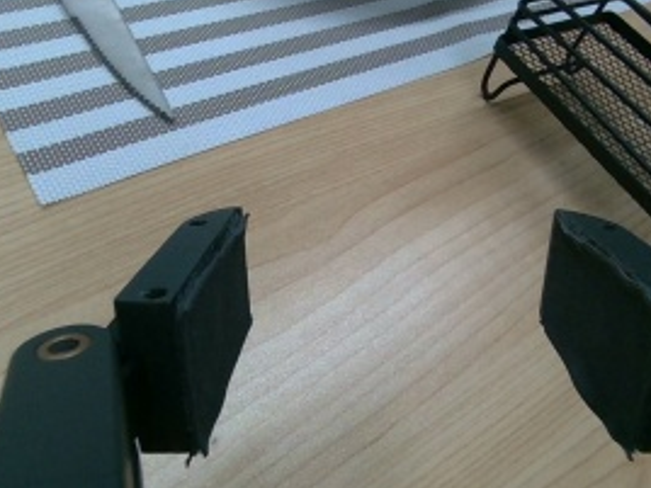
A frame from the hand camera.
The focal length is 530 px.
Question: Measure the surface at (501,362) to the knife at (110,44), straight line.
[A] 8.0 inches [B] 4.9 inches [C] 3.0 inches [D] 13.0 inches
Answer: [A] 8.0 inches

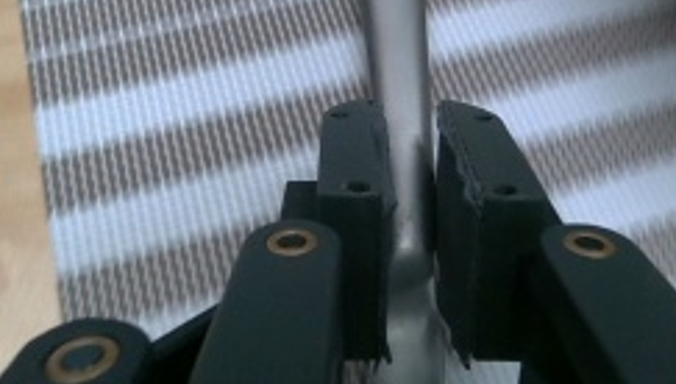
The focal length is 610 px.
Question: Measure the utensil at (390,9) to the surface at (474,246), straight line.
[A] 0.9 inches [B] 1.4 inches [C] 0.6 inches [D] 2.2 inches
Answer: [D] 2.2 inches

